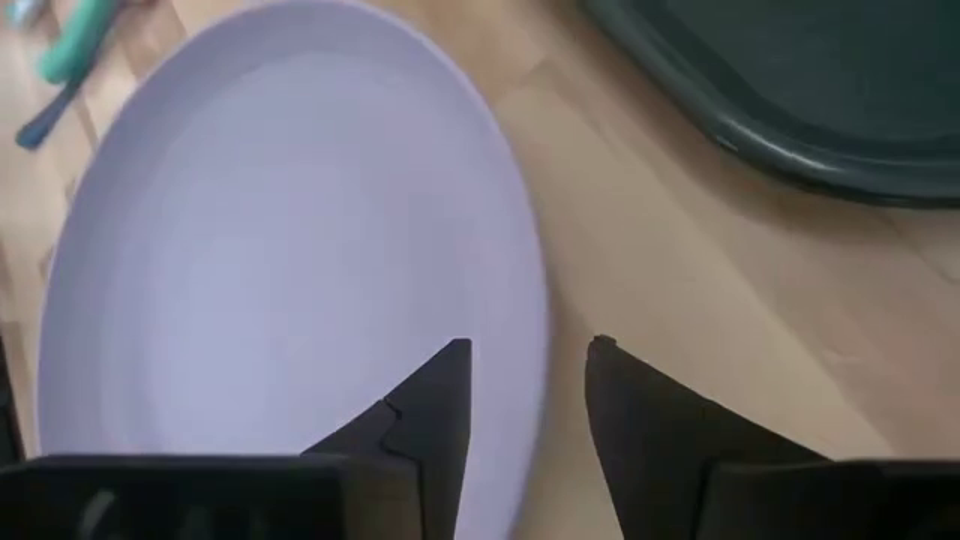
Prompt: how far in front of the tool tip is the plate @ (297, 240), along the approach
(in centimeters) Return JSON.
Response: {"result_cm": 10.6}

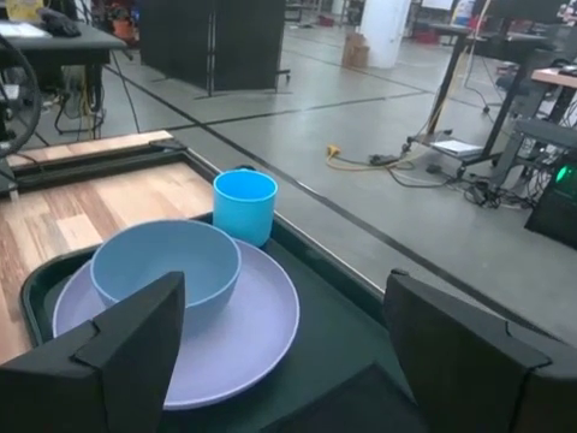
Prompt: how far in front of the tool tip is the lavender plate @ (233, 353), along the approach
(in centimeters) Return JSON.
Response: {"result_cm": 22.5}

